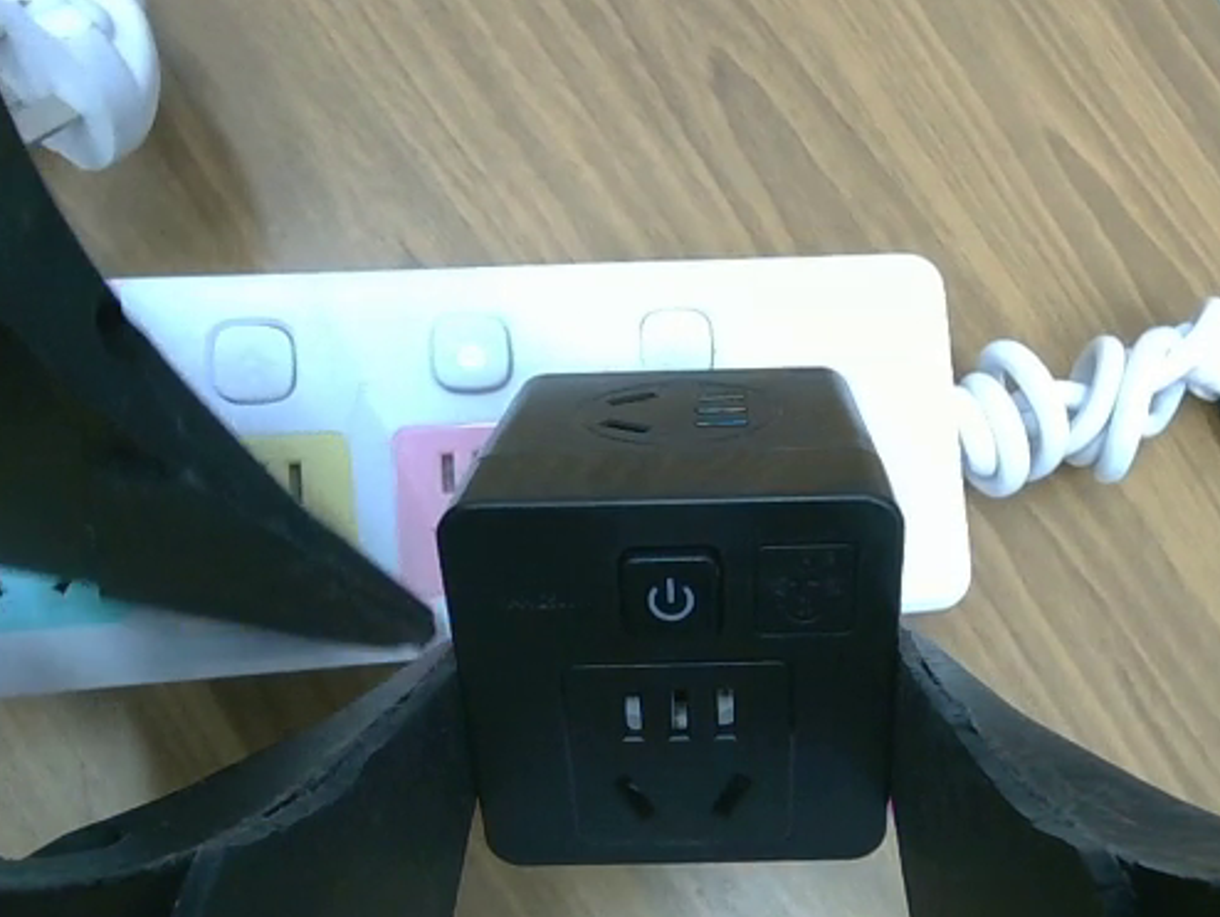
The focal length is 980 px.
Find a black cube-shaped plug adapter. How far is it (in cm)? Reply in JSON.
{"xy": [672, 547], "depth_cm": 12.3}
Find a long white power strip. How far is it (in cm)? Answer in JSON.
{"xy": [364, 386], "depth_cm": 19.2}
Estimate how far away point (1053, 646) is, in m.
0.244
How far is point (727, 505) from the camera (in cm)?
12.2
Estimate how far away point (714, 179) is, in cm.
24.3
